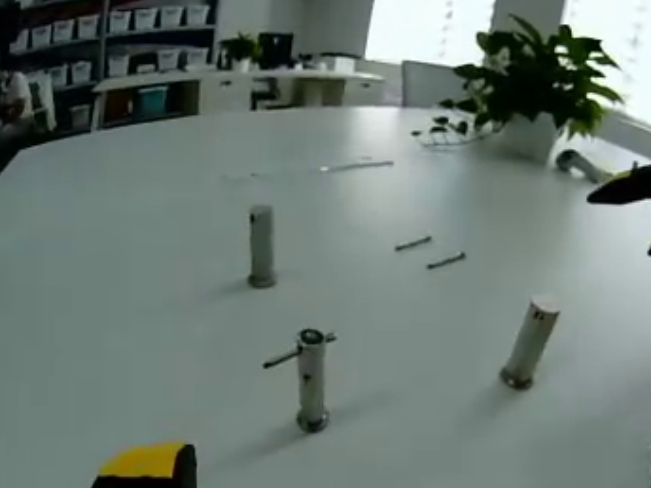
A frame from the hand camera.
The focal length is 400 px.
| relative depth the spot at (201, 146) wrt the spot at (612, 248) | 29 cm. |
| camera distance difference the spot at (299, 103) vs the spot at (332, 184) | 330 cm. |
| nearer to lens (the spot at (460, 6) / the spot at (614, 226)) | The spot at (614, 226). |
